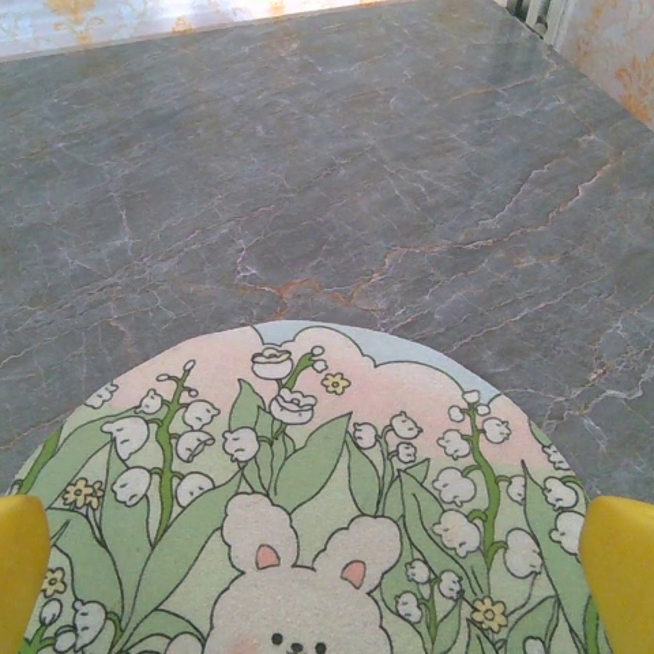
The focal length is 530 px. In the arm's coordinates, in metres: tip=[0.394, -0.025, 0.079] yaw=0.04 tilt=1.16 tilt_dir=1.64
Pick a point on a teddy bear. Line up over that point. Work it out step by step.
Teddy bear: pixel (282, 606)
Spot straight below the gripper: (330, 605)
Offset right in the picture ~ -0.013 m
Offset up in the picture ~ 0.000 m
Picture right, in the arm's axes = (cos(yaw), sin(yaw)) = (cos(0.04), sin(0.04)) = (0.999, 0.040)
Picture up, in the arm's axes = (-sin(yaw), cos(yaw)) = (-0.040, 0.999)
Move = offset right * picture right + offset up * picture up = -0.013 * (0.999, 0.040) + 0.000 * (-0.040, 0.999) = (-0.013, -0.001) m
Goal = tip + move = (0.394, -0.025) + (-0.013, -0.001) = (0.381, -0.026) m
Length of the move = sqrt((-0.013)**2 + (-0.001)**2) = 0.013 m
Lined up already (within 0.02 m)? 0.013 < 0.02, so yes
